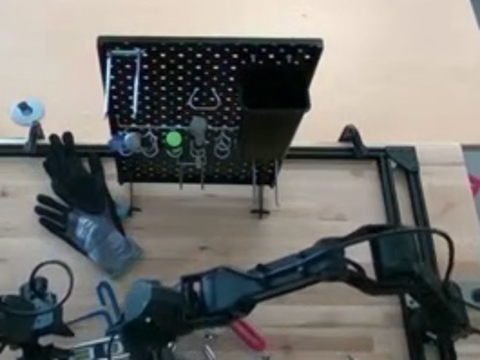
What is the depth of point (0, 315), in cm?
76.1
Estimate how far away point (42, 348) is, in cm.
88.5
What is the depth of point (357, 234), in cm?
74.7
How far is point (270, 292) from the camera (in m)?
0.78
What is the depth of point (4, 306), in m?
0.77
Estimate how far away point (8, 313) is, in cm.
76.9
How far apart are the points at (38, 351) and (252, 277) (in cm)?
34.1
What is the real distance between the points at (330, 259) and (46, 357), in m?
0.45
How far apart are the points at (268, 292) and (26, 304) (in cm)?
33.1
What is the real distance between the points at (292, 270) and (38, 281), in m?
0.41
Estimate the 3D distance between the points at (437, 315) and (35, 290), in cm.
61.7
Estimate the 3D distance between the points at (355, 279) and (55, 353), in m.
0.47
